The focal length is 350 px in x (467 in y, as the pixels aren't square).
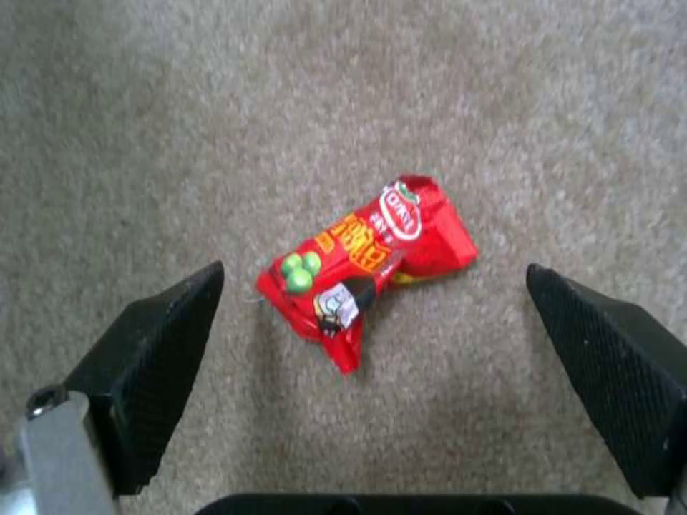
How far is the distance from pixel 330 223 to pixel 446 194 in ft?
0.161

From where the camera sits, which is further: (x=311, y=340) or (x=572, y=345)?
(x=311, y=340)

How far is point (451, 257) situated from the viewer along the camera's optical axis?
0.134 metres

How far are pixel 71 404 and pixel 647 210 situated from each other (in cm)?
18.9

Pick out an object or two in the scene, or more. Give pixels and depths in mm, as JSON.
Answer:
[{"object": "red snack wrapper", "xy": [365, 267], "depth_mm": 130}]

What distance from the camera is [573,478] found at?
0.123m

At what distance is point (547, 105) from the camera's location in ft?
0.485

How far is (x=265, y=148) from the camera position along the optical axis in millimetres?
154

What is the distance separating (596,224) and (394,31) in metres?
0.105

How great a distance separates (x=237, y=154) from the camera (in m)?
0.155

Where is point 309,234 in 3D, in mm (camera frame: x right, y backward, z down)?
(-16, -146, -7)

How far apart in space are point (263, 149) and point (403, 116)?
6.3cm

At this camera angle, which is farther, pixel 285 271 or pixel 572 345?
pixel 285 271

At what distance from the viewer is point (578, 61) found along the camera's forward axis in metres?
0.150

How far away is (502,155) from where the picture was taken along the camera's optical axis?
14.6 centimetres

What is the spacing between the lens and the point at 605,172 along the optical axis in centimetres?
14.2

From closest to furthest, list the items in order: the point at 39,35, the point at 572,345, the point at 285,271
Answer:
the point at 572,345
the point at 285,271
the point at 39,35

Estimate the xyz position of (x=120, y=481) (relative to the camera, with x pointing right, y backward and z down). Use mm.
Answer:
(-47, -71, 34)
